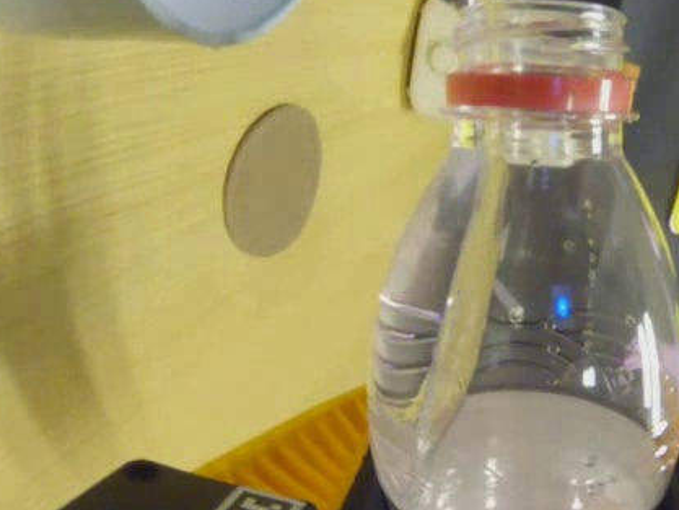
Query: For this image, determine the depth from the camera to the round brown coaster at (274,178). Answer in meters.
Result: 0.328 m
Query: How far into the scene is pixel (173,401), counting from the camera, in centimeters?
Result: 29.6 cm
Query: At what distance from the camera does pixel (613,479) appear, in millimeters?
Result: 76 mm
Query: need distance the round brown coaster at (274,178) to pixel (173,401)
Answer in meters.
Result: 0.166 m
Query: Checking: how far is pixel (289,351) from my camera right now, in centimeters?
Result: 42.6 cm
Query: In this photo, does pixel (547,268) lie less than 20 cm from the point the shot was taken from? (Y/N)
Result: Y
